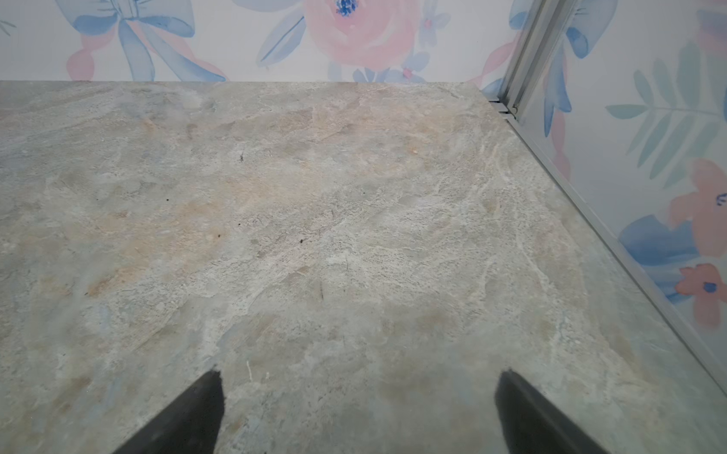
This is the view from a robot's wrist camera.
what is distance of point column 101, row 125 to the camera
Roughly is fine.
About 0.30 m
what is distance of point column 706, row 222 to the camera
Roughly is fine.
About 0.24 m
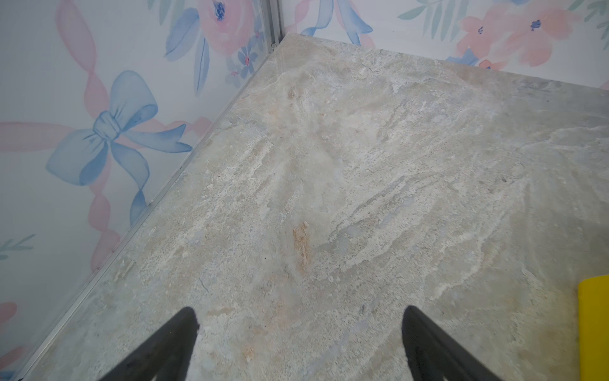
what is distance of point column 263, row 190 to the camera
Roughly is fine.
About 0.29 m
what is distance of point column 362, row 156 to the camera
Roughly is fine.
About 0.31 m
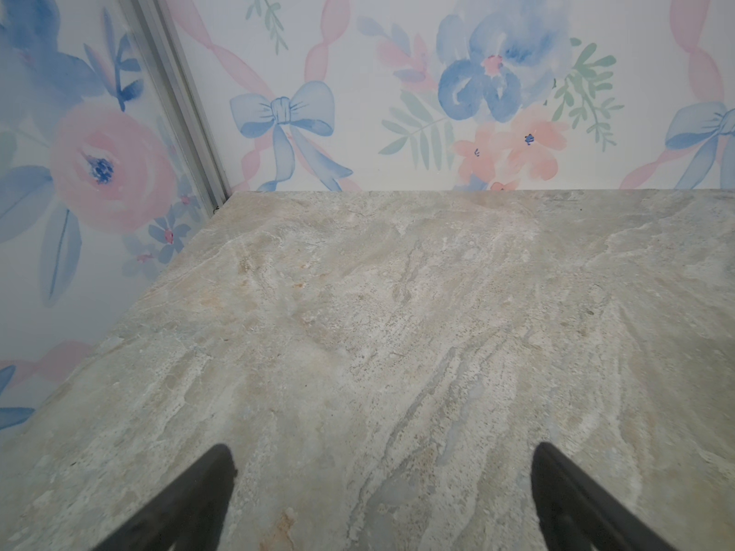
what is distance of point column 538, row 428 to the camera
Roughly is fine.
About 0.19 m
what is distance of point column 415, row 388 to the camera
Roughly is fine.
About 0.22 m
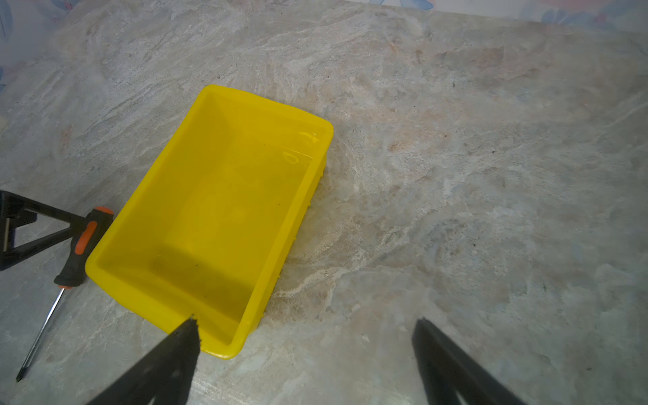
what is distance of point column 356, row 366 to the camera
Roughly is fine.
About 0.24 m
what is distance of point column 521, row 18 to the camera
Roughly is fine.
About 0.39 m
